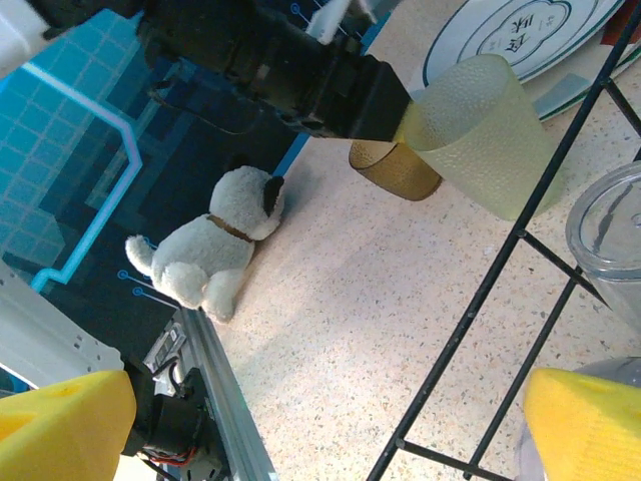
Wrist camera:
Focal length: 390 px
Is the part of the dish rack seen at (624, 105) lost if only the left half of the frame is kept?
yes
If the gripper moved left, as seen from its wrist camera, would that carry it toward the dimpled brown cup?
no
